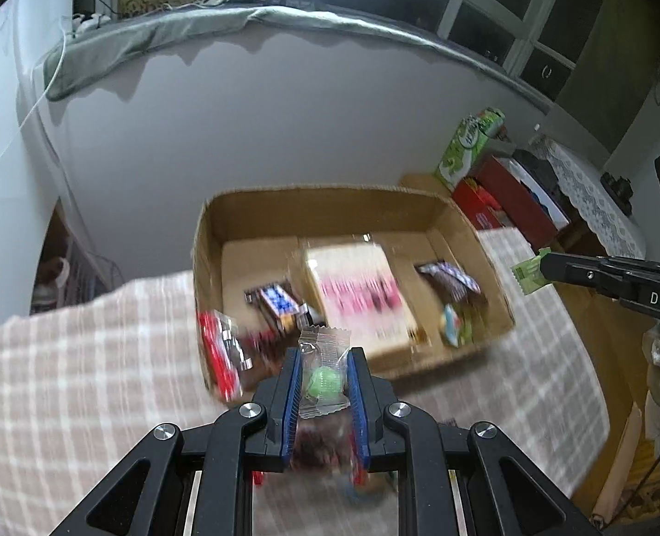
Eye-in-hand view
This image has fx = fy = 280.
**Of the point at [324, 319] and the point at [92, 194], which has the smaller depth?**
point at [324, 319]

**Compute the depth of the point at [242, 60] in camera coordinates. (in cm) Round it.**
41

**Which has the larger distance to the camera, the point at [127, 378] or the point at [404, 54]?**
point at [404, 54]

**For this image, is the point at [392, 264] less than 40 centimetres away from the camera? Write 1 for yes and 0 for no.**
1

**What's the depth to the point at [224, 206] in cm? Round it.**
24

